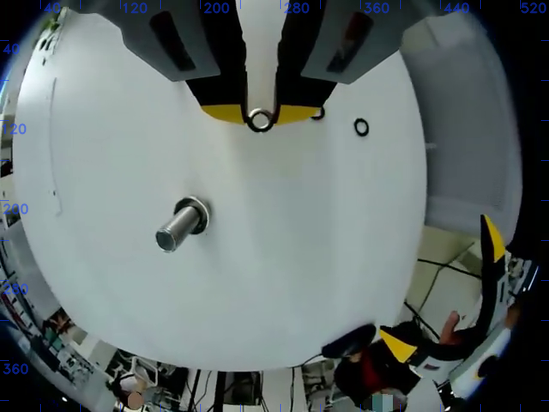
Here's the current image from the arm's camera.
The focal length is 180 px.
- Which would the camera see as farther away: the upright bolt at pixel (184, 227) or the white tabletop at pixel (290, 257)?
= white tabletop
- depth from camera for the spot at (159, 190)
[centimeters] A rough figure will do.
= 16
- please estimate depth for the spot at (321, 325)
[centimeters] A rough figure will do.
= 23
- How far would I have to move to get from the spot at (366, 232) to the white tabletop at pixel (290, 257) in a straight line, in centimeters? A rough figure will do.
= 9
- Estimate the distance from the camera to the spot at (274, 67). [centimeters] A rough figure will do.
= 14
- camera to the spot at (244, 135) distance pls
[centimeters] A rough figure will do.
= 15
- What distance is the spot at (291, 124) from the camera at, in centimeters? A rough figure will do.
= 15
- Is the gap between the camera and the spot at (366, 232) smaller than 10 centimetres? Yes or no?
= No
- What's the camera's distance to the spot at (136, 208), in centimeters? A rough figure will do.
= 17
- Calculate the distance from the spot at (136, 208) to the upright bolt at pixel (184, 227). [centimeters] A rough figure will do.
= 10
